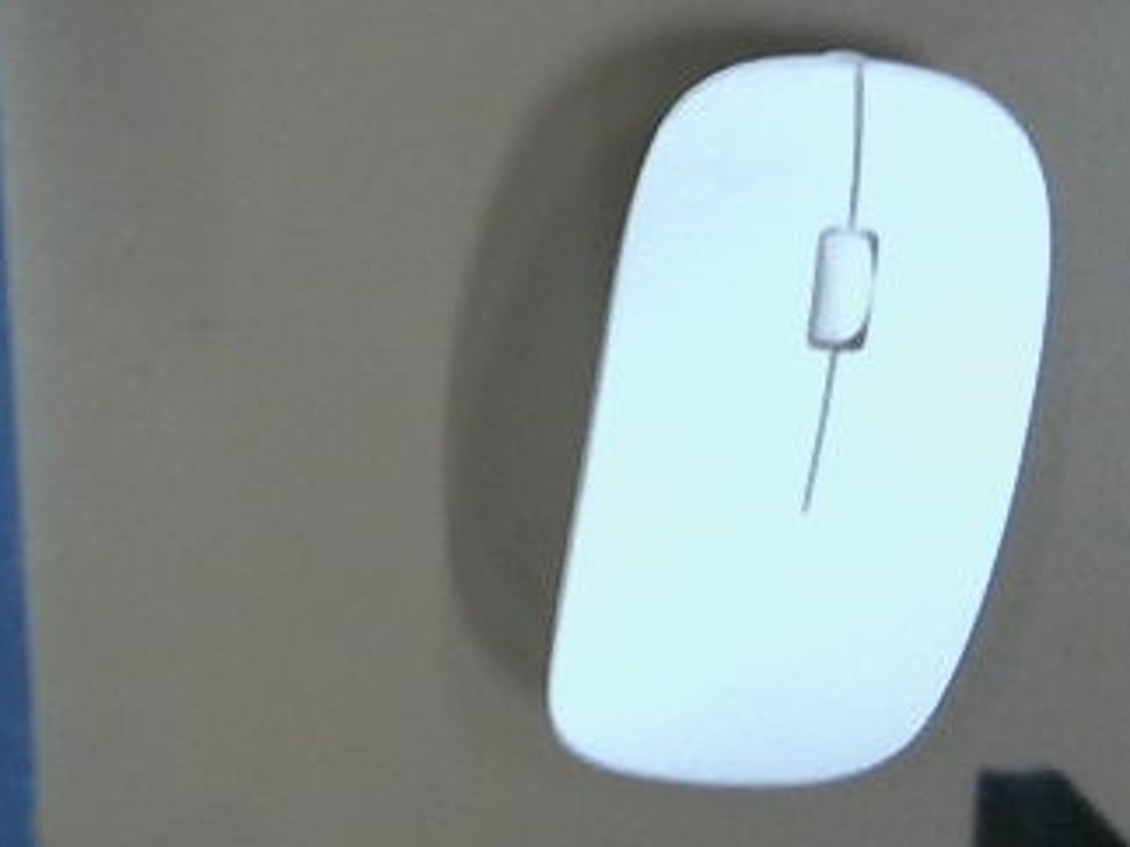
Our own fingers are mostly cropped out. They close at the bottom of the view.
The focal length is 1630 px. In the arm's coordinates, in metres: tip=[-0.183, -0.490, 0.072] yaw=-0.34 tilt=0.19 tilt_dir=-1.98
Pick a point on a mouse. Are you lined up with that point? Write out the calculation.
Mouse: pixel (827, 309)
Where the gripper would land: (437, 463)
Offset right in the picture ≈ 0.047 m
Offset up in the picture ≈ 0.032 m
Picture right, in the arm's axes = (cos(yaw), sin(yaw)) = (cos(-0.34), sin(-0.34)) = (0.943, -0.333)
Picture up, in the arm's axes = (-sin(yaw), cos(yaw)) = (0.333, 0.943)
Move = offset right × picture right + offset up × picture up = 0.047 × (0.943, -0.333) + 0.032 × (0.333, 0.943) = (0.055, 0.015) m
Goal = tip + move = (-0.183, -0.490) + (0.055, 0.015) = (-0.128, -0.475) m
Distance to move = √(0.055² + 0.015²) = 0.057 m
Lined up (within 0.02 m)? 0.057 ≥ 0.02, so no
